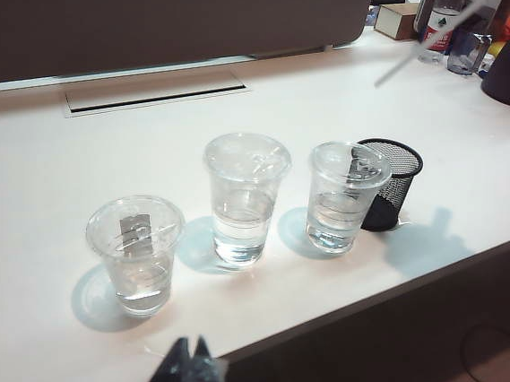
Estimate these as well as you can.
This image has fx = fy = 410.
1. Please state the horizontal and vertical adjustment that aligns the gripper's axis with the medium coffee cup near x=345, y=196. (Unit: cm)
13.5 cm right, 14.8 cm down
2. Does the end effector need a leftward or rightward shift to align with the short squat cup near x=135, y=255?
Left
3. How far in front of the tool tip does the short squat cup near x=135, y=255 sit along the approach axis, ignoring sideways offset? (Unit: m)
About 0.242 m
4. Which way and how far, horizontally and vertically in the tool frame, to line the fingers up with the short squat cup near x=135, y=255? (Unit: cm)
8.3 cm left, 16.1 cm down
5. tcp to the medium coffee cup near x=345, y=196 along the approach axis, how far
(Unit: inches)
About 13.2 in
